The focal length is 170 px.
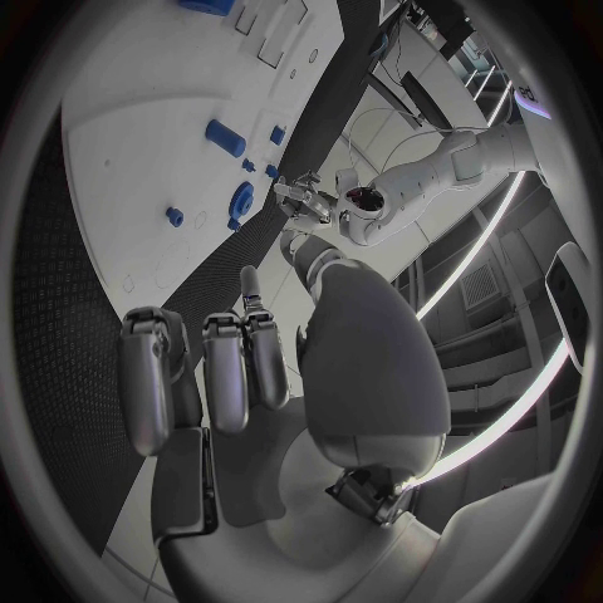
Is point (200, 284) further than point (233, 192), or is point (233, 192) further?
point (200, 284)

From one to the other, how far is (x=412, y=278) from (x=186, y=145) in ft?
10.368

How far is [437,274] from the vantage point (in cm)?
235.1

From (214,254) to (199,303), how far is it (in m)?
0.126

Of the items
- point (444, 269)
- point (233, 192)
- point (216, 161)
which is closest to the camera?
point (216, 161)

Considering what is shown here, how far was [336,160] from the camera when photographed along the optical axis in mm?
1260

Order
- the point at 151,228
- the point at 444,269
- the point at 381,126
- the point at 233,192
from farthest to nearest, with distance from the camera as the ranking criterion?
the point at 444,269 > the point at 381,126 > the point at 233,192 > the point at 151,228

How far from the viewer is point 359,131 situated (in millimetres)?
1072

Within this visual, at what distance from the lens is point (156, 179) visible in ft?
0.323

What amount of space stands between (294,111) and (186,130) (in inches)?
9.71

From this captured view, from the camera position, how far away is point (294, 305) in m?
1.677

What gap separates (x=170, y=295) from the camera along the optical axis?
22.3cm

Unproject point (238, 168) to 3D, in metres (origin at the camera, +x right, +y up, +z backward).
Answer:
(-0.090, 0.164, -0.225)

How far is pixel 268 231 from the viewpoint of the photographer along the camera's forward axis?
2.533 ft

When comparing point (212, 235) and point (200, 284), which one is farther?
point (200, 284)

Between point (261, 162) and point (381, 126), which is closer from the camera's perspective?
point (261, 162)

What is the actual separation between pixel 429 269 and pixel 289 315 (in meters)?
2.598

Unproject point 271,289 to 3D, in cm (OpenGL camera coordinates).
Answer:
(-23.6, 8.8, -164.5)

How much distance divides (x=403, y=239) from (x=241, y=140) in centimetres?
167.9

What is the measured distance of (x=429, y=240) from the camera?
126.6 centimetres

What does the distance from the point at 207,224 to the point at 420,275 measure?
313.4cm

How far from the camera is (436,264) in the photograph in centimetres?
238.2

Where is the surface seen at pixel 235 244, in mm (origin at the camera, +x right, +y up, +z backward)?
(-165, 123, -436)
